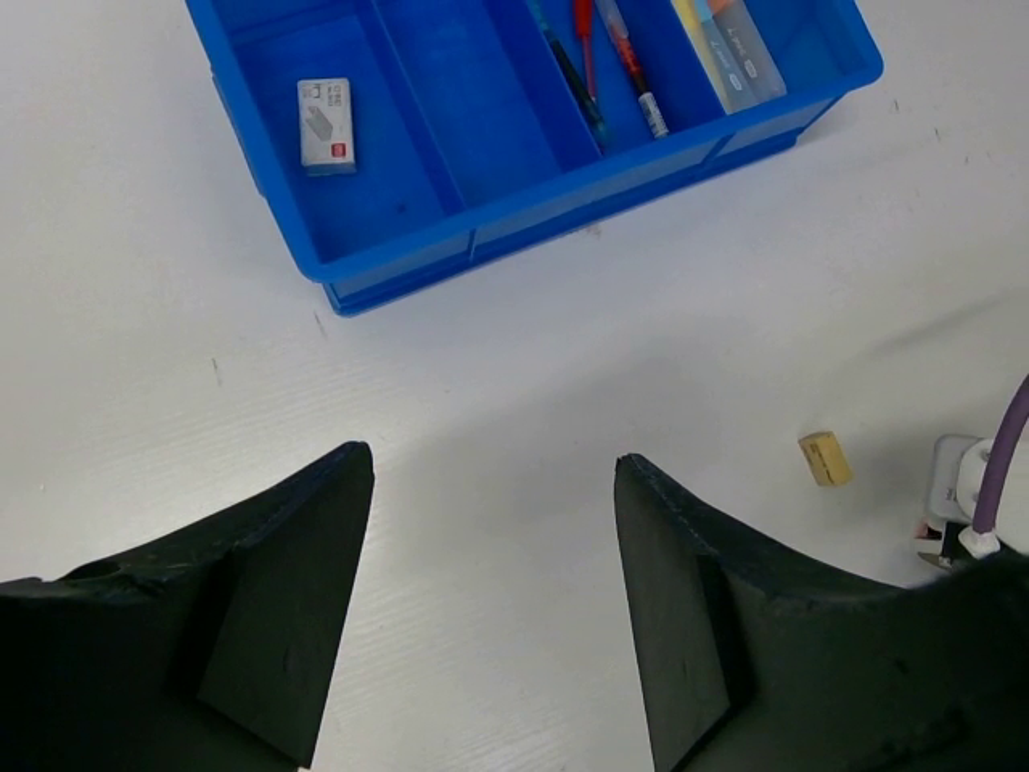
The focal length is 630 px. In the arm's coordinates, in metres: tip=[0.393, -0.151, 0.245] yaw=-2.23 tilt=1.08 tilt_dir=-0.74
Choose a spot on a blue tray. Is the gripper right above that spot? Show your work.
Blue tray: at (402, 240)
Where the gripper would land: (447, 492)
Error right in the image ≈ -0.030 m
Error up in the image ≈ 0.117 m
Image right, in the arm's axes = (cos(yaw), sin(yaw)) = (cos(-2.23), sin(-2.23)) = (-0.612, -0.790)
Image up, in the arm's axes = (-sin(yaw), cos(yaw)) = (0.790, -0.612)
Move = error right · image right + error up · image up = -0.030 · (-0.612, -0.790) + 0.117 · (0.790, -0.612) = (0.111, -0.048) m
New position = tip + move = (0.393, -0.151) + (0.111, -0.048) = (0.504, -0.199) m
Length of the move = √(0.111² + (-0.048)²) = 0.121 m
Lined up (within 0.02 m)? 0.121 ≥ 0.02, so no
